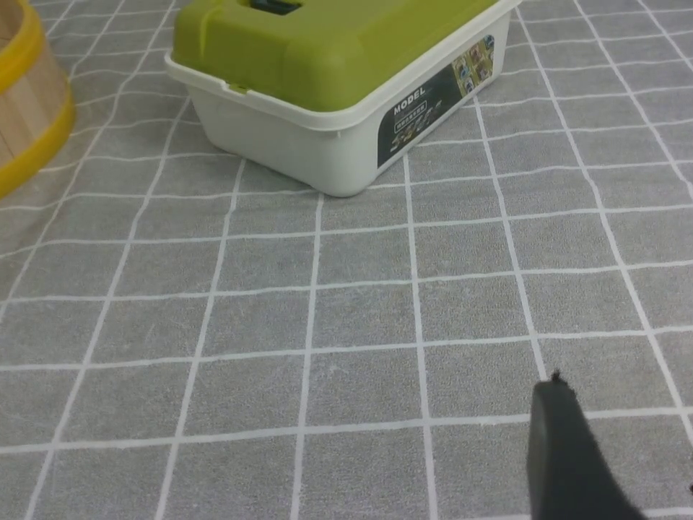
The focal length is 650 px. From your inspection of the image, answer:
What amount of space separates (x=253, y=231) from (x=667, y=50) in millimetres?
297

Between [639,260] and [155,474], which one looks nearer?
[155,474]

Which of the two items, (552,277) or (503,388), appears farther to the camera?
(552,277)

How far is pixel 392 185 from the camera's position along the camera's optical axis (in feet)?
1.163

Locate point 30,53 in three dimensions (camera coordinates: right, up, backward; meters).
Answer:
(-0.178, 0.117, -0.385)

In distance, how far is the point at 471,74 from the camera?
1.275 feet

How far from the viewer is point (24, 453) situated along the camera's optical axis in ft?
0.828

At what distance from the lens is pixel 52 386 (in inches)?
10.87

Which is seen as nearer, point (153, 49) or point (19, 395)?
point (19, 395)

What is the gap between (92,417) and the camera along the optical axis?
10.27 inches

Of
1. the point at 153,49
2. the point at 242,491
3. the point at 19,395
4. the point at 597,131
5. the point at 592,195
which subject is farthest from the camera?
the point at 153,49

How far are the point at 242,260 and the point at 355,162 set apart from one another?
2.94 inches

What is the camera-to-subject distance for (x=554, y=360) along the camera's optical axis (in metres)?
0.254

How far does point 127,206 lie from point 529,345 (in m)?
0.229

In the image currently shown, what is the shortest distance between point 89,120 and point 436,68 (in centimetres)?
24.0

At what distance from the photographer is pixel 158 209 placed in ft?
1.184

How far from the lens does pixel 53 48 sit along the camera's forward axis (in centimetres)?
55.9

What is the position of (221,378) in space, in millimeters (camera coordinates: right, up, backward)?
(-50, -48, -267)

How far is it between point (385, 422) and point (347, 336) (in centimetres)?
4.6

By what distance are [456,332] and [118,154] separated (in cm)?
24.9

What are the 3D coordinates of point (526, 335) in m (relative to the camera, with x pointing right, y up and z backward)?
(0.074, -0.031, -0.265)

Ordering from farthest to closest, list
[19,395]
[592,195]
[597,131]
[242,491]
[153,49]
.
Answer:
[153,49] → [597,131] → [592,195] → [19,395] → [242,491]

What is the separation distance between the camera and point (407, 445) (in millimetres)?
234
